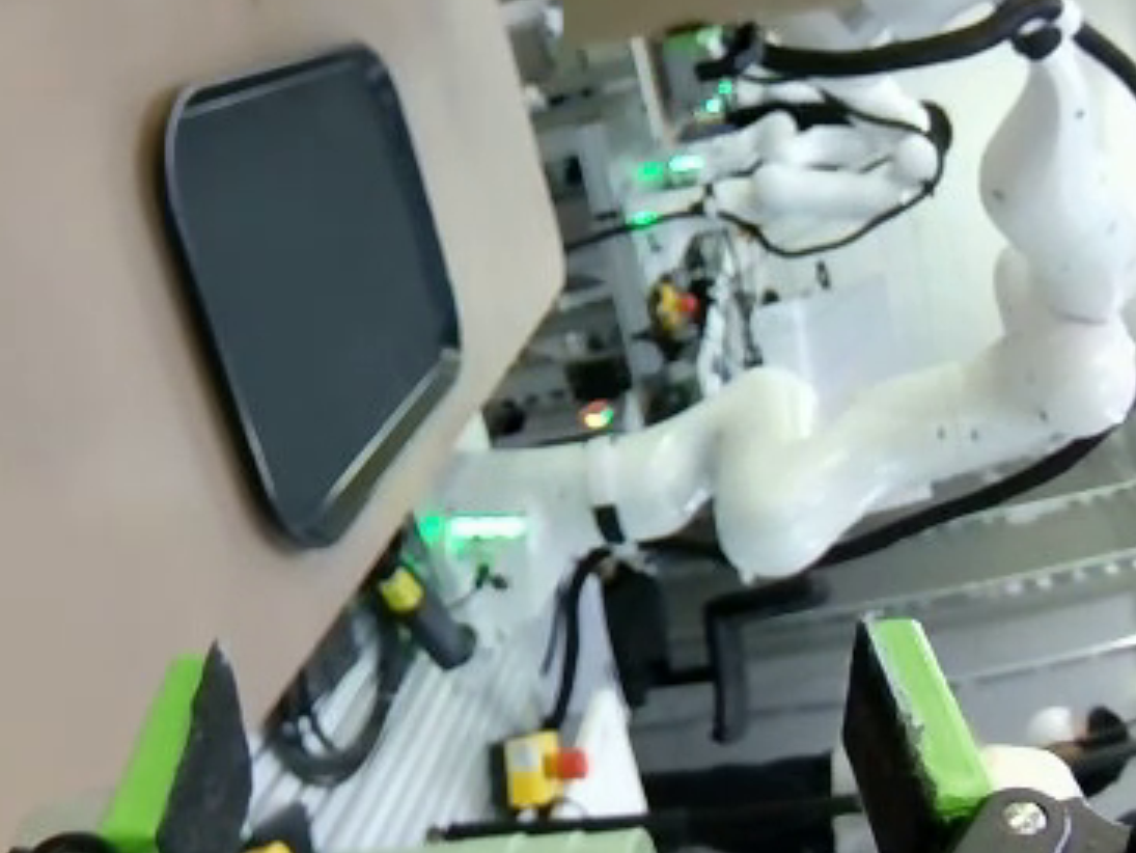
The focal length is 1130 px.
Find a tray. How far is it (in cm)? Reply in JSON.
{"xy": [312, 281], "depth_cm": 68.4}
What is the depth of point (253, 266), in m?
0.619
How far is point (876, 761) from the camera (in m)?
0.112
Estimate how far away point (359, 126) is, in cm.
79.6
